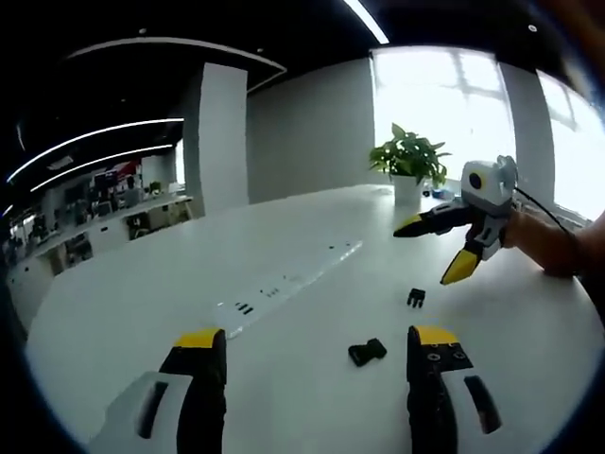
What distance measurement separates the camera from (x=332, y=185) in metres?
2.603

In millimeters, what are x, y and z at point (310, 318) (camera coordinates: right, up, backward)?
(-2, -84, -202)

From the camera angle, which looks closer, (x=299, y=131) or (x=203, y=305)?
(x=203, y=305)

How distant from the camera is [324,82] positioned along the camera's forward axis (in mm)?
2149

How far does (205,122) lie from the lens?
6.093 feet

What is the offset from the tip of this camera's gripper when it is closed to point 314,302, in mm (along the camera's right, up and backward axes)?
(5, -24, -105)

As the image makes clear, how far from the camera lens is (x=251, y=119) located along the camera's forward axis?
3006 mm

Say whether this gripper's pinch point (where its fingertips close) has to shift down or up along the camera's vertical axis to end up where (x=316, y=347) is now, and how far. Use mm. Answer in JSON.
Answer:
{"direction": "down", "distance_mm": 48}

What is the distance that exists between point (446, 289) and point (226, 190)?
260.2cm

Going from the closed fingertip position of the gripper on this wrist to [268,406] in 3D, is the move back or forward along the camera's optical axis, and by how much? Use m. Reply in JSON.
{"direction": "back", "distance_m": 0.020}

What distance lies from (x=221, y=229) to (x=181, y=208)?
2.621 metres

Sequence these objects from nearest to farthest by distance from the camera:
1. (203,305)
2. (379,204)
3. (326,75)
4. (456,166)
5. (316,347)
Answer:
(316,347) < (203,305) < (379,204) < (456,166) < (326,75)

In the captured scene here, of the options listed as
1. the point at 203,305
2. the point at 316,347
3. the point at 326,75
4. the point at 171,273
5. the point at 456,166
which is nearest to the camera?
the point at 316,347

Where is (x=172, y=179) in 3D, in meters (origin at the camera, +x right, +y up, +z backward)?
(-4.086, 1.740, -4.655)

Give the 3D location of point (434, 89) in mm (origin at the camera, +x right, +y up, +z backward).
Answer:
(1435, 1752, -1528)

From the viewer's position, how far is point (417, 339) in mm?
77

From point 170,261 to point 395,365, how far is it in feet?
1.364

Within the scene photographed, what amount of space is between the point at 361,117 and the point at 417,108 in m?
0.720

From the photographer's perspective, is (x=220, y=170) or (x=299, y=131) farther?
(x=299, y=131)

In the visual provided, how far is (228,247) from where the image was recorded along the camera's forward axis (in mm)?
403

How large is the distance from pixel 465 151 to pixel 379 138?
107.5 centimetres

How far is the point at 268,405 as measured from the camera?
0.346 ft

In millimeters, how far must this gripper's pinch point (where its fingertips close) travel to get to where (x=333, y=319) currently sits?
87

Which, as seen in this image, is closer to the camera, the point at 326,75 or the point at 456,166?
the point at 456,166

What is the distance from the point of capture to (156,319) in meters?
0.178

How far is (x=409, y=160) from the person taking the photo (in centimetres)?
70.8

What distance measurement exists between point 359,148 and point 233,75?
1995 mm
